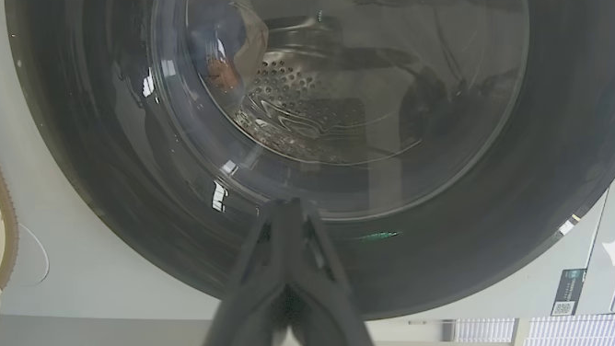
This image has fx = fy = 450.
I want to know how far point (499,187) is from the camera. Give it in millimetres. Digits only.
378
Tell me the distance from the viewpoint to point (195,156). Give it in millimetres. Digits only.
413
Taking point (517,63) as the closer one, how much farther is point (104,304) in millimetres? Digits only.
182
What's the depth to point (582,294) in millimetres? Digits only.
464
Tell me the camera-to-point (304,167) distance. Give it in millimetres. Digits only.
424
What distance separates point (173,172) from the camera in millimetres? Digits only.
395
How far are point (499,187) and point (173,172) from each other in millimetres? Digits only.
280
